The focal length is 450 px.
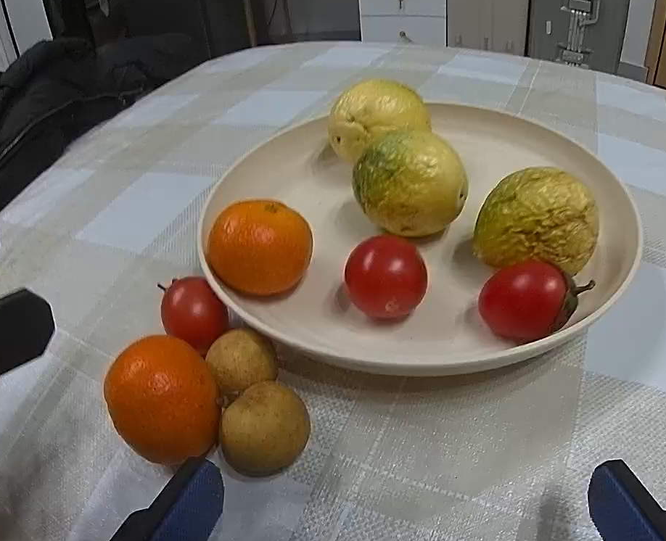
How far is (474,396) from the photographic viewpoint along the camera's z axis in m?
0.140

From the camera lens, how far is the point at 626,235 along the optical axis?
0.520 ft

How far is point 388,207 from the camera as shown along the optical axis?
177mm

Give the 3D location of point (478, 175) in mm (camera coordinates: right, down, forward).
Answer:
(76, -53, 229)

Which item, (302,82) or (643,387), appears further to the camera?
(302,82)

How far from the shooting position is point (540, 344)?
0.118m

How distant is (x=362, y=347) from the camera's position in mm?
158

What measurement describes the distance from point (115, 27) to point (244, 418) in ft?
8.831

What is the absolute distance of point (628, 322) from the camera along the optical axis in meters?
0.151

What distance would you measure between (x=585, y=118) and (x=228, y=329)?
1.000 feet

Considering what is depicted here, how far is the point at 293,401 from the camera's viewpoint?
0.127m

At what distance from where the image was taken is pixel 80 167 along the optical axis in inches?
14.14

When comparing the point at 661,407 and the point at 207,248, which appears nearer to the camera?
the point at 661,407

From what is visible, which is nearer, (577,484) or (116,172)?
(577,484)

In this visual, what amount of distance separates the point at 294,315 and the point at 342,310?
19mm

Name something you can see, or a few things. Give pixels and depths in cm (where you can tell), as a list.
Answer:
- tomato (195, 313): 15.7 cm
- dark jacket (43, 117)
- cream plate (609, 189): 18.2 cm

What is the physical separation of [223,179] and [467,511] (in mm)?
184

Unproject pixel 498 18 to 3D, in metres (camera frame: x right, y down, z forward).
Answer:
(0.549, -0.958, 1.373)
